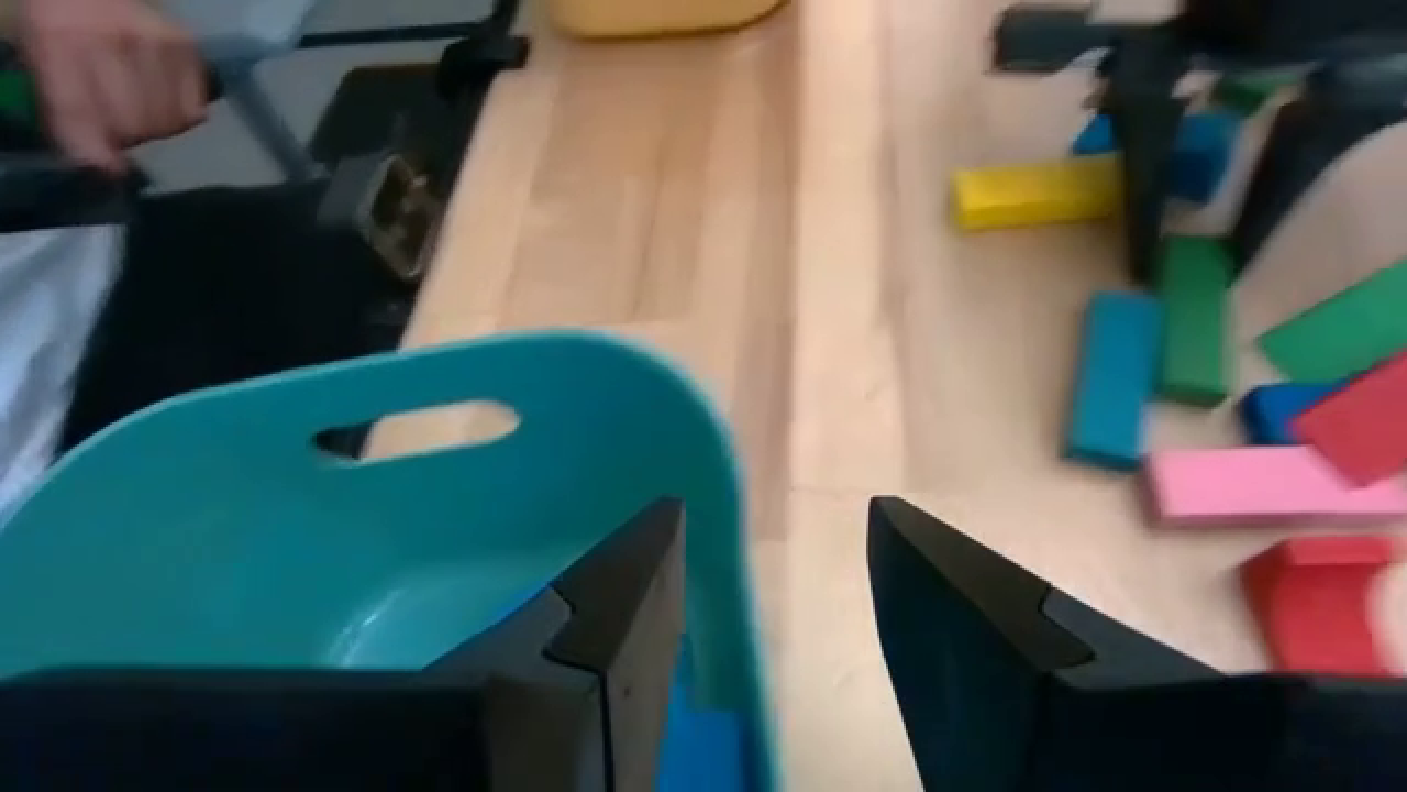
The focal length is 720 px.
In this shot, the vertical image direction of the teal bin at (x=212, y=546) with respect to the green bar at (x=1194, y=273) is down.
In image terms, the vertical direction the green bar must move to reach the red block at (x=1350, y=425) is down.
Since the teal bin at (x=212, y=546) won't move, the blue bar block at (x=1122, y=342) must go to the left in the image to meet it.
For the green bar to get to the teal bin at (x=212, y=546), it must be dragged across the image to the left.
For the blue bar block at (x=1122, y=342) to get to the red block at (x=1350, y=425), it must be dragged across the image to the right.
